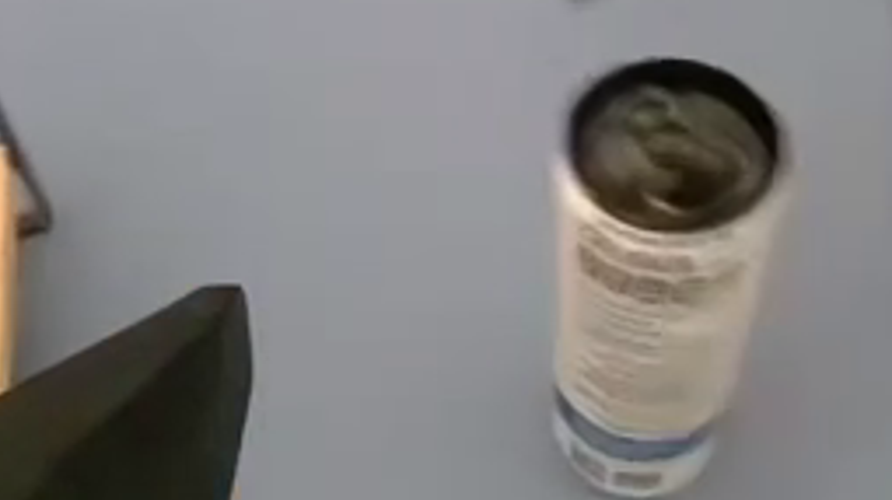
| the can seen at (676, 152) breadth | 5.2 centimetres |
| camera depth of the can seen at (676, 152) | 27.6 centimetres |
